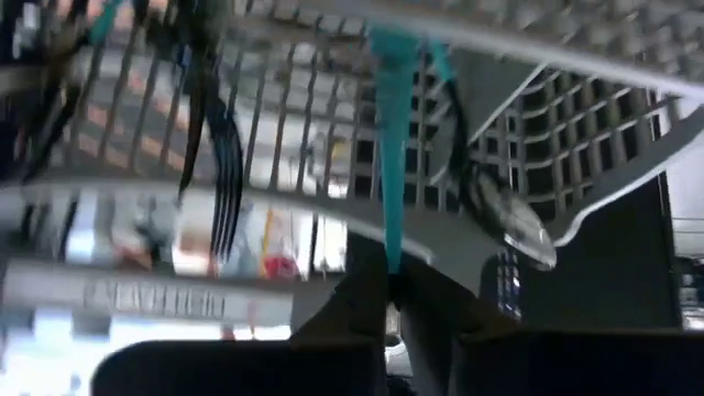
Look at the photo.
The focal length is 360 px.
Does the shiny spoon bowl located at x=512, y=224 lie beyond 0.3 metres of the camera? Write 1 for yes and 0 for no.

0

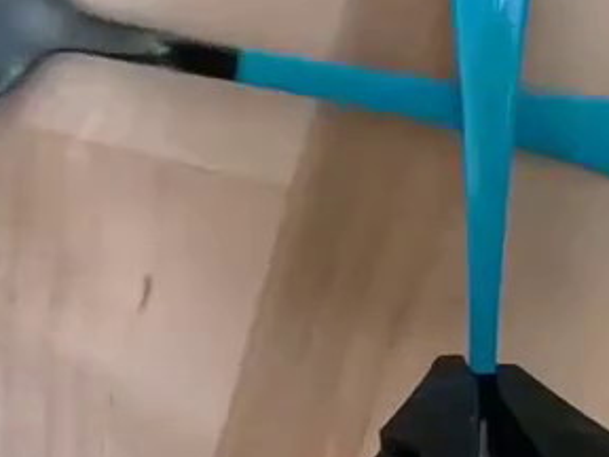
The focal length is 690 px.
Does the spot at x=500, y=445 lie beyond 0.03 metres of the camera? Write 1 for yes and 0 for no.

1

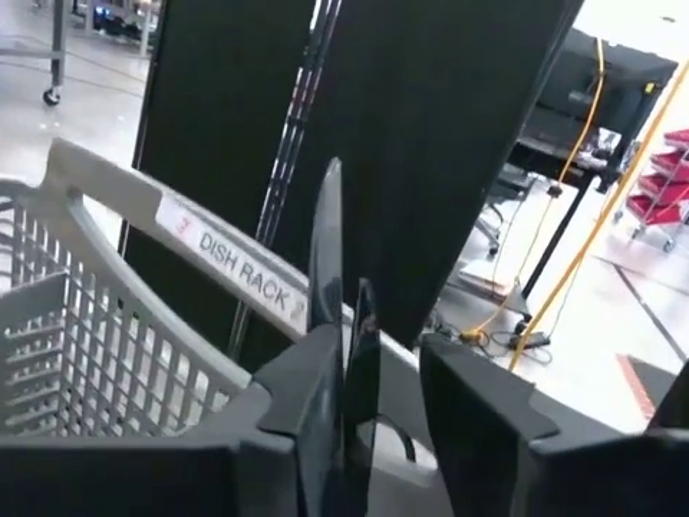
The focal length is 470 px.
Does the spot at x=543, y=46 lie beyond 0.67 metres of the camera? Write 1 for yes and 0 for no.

1

